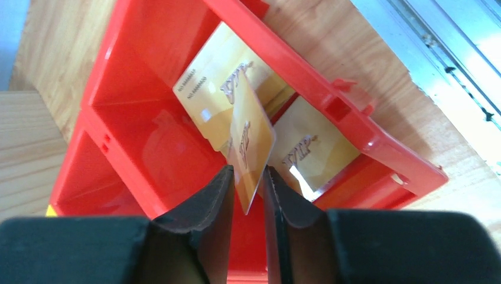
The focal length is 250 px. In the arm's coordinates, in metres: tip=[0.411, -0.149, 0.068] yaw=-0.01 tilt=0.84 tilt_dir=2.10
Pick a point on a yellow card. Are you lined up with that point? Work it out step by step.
Yellow card: at (314, 152)
Going straight down, the gripper lands at: (268, 156)
Error right in the picture: about 0.033 m
Error up in the picture: about 0.005 m
Picture right, in the arm's axes = (cos(yaw), sin(yaw)) = (cos(-0.01), sin(-0.01)) = (1.000, -0.010)
Picture up, in the arm's axes = (-sin(yaw), cos(yaw)) = (0.010, 1.000)
Move = error right * picture right + error up * picture up = 0.033 * (1.000, -0.010) + 0.005 * (0.010, 1.000) = (0.033, 0.005) m
New position = tip + move = (0.411, -0.149) + (0.033, 0.005) = (0.444, -0.144) m
Distance to move = sqrt(0.033^2 + 0.005^2) = 0.033 m
Lined up (within 0.02 m)? 0.033 >= 0.02, so no
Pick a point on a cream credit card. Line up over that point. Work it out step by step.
Cream credit card: at (204, 87)
Going straight down, the gripper lands at: (268, 156)
Error right in the picture: about -0.051 m
Error up in the picture: about 0.049 m
Picture right, in the arm's axes = (cos(yaw), sin(yaw)) = (cos(-0.01), sin(-0.01)) = (1.000, -0.010)
Picture up, in the arm's axes = (-sin(yaw), cos(yaw)) = (0.010, 1.000)
Move = error right * picture right + error up * picture up = -0.051 * (1.000, -0.010) + 0.049 * (0.010, 1.000) = (-0.051, 0.050) m
New position = tip + move = (0.411, -0.149) + (-0.051, 0.050) = (0.360, -0.099) m
Distance to move = sqrt((-0.051)^2 + 0.050^2) = 0.071 m
Lined up before moving (within 0.02 m)? 0.071 >= 0.02, so no
